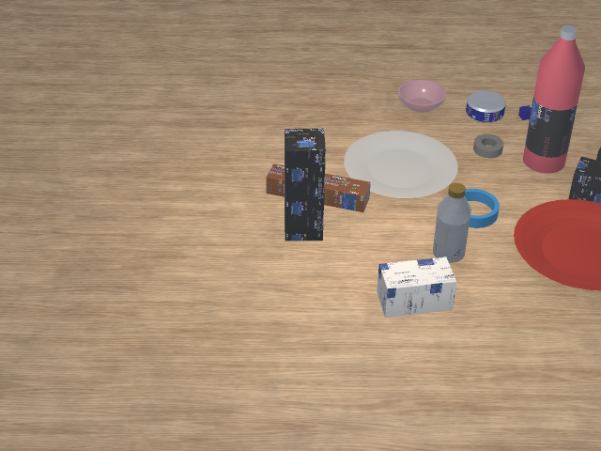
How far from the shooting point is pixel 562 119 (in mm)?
2130

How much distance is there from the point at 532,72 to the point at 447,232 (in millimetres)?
730

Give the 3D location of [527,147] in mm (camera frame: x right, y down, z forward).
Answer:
(468, -160, 2214)

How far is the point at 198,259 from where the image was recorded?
199.6cm

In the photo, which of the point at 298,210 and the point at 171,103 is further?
the point at 171,103

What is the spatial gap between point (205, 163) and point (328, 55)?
1.680 feet

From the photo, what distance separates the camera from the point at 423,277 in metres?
1.86

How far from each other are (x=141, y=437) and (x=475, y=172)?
0.93 m

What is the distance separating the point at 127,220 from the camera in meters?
2.08

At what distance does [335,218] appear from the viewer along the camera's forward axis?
209.4 centimetres

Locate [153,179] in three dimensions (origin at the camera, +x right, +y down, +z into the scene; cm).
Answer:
(-29.9, -9.3, 218.3)

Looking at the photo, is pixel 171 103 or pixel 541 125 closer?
pixel 541 125

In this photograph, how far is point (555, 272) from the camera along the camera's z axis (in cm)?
196.7

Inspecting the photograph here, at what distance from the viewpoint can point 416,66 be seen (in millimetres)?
2534

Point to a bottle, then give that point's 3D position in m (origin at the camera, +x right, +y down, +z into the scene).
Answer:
[452,225], at (0.274, -0.001, 1.938)

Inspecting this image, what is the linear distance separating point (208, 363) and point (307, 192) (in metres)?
0.38

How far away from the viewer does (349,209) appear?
6.932 feet

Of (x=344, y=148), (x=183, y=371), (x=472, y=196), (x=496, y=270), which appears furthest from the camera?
(x=344, y=148)
